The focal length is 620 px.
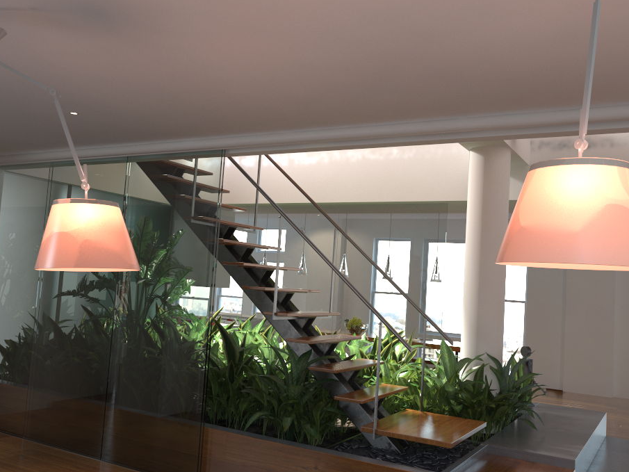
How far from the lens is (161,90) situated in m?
3.24

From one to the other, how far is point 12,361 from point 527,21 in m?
4.91

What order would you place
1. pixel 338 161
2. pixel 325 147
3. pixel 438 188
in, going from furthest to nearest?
1. pixel 338 161
2. pixel 438 188
3. pixel 325 147

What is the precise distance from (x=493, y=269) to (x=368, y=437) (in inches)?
65.1

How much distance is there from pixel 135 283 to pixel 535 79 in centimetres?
315

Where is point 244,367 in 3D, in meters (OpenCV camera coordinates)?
(-0.53, 0.99, 4.67)

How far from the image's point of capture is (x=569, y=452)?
4116mm

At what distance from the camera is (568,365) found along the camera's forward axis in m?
9.40

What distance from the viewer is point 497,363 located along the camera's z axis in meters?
4.71

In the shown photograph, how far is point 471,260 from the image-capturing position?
4.86 m

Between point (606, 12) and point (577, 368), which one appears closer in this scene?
point (606, 12)

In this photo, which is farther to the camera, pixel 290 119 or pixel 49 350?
pixel 49 350

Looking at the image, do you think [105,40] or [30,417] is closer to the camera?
[105,40]

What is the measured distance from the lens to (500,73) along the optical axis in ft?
8.67

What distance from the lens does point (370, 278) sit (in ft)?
20.8

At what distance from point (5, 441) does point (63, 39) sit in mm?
3660

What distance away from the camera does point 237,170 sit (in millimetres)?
7178

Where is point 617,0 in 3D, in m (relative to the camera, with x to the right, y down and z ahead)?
(0.96, -0.75, 1.94)

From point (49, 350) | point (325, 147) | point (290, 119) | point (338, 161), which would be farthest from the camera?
point (338, 161)

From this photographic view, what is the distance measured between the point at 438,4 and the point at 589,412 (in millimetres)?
4846

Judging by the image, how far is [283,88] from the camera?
3.06 meters

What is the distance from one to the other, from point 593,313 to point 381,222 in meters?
4.81

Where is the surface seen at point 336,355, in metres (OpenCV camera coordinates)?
(0.16, 0.87, 4.50)
